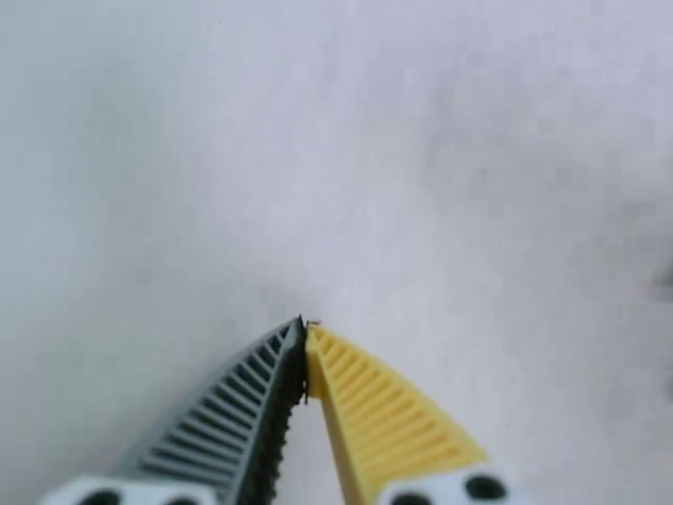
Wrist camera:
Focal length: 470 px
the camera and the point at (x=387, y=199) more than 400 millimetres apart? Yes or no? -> no
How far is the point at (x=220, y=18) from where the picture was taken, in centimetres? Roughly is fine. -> 19 centimetres
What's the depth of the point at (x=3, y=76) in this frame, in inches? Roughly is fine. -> 8 inches
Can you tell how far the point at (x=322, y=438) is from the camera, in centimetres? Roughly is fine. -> 14 centimetres
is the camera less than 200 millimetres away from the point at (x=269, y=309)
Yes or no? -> yes
